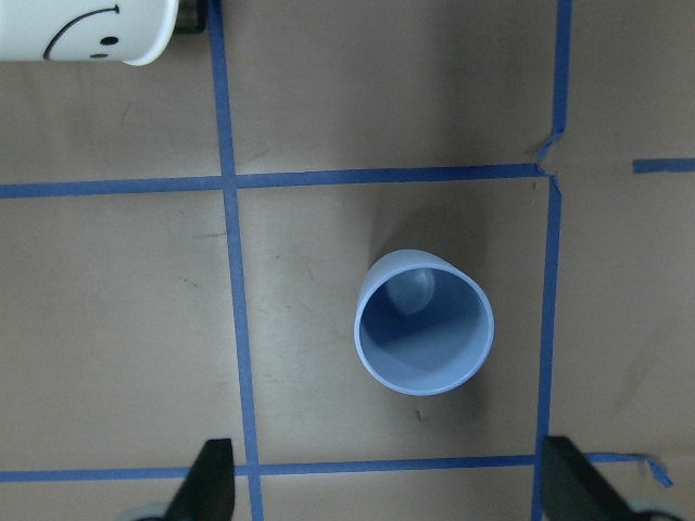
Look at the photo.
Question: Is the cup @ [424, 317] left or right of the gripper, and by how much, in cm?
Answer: Right: 4.4 cm

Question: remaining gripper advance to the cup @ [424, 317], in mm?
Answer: ~222 mm

